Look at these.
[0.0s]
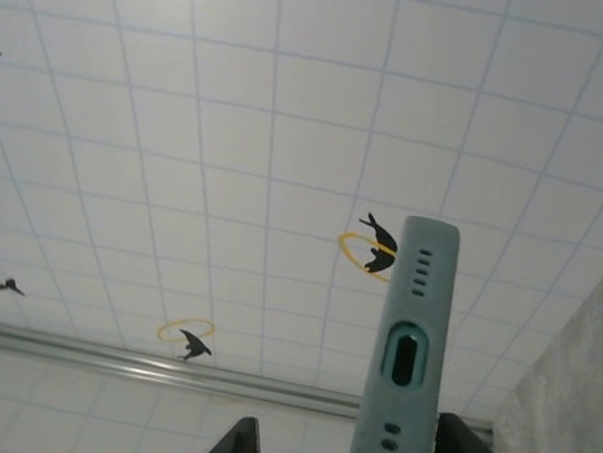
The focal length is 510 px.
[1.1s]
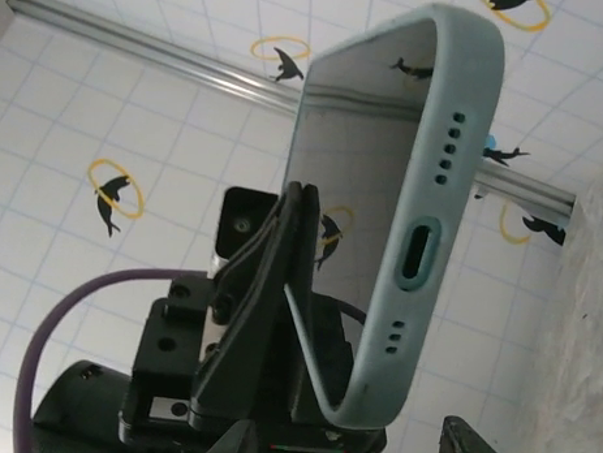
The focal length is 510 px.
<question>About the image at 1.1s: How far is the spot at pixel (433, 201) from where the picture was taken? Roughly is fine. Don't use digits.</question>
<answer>seven centimetres</answer>
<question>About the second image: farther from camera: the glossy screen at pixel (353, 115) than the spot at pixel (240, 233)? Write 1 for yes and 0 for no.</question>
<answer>0</answer>
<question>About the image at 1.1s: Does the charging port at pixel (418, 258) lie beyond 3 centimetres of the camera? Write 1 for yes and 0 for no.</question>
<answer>1</answer>
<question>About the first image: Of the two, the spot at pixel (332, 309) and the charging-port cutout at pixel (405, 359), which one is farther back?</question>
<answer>the spot at pixel (332, 309)</answer>
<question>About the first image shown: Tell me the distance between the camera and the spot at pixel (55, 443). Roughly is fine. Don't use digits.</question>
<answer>seventy-five centimetres</answer>
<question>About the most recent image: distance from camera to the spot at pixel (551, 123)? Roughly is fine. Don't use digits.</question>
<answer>sixty-five centimetres</answer>
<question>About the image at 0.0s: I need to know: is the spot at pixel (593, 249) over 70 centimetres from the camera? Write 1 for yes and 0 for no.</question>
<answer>0</answer>
